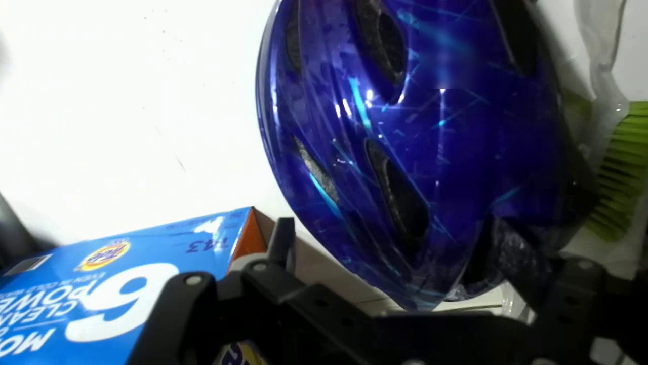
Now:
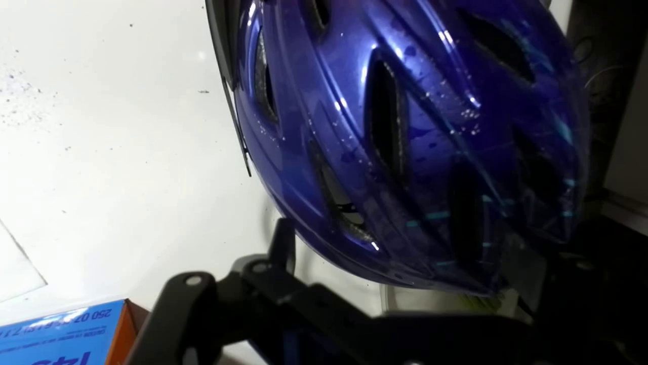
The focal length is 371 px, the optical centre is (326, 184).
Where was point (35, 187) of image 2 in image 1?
[184, 117]
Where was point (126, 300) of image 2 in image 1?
[252, 207]
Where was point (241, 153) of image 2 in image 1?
hidden
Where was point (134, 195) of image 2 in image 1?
[250, 120]
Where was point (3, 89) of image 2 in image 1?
[158, 42]
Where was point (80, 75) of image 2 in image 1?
[204, 23]
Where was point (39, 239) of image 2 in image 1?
[191, 157]
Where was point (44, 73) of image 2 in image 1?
[182, 25]
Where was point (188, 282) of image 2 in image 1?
on the gripper
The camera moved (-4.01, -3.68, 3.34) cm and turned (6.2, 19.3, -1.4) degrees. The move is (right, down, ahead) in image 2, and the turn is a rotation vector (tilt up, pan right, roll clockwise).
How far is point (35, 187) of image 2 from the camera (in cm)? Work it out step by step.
Match in image 1: (184, 117)
Lens distortion: small
Corrected for the turn = (184, 117) rotated by (-6.2, -19.3, 1.4) degrees = (18, 142)
Disparity in y = 142 - 187 = -45 px
Pixels from centre = 142 - 184 = -42 px
Depth = (focal length * move down - pixels from centre * move ahead) / disparity = (371 * (-3.68) - (-42) * 3.34) / (-45) = (-1365.28 - (-140.28)) / (-45) = -1225 / (-45) = 27.2 cm
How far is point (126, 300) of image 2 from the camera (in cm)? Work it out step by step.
Match in image 1: (252, 207)
Lens distortion: small
Corrected for the turn = (252, 207) rotated by (-6.2, -19.3, 1.4) degrees = (103, 250)
Disparity in y = 250 - 300 = -50 px
Pixels from centre = 250 - 184 = 66 px
Depth = (focal length * move down - pixels from centre * move ahead) / disparity = (371 * (-3.68) - 66 * 3.34) / (-50) = (-1365.28 - 220.44) / (-50) = -1585.72 / (-50) = 31.7 cm
